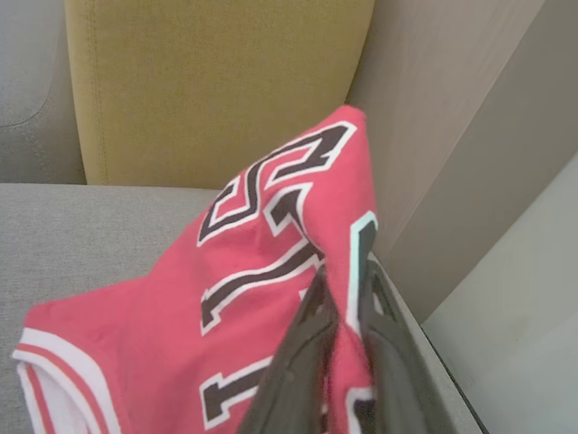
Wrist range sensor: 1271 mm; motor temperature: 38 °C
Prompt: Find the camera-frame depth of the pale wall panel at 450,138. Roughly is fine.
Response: I'd estimate 35 centimetres.

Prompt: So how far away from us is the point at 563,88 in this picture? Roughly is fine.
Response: It's 31 centimetres away.

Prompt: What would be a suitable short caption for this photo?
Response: Gripper lifting a sports-style jersey

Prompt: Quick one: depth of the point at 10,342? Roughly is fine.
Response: 21 centimetres.

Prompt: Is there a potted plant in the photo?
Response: No

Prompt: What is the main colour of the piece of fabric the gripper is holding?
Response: Pinkish red

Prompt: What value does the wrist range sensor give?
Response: The wrist range sensor reads 1271 mm.

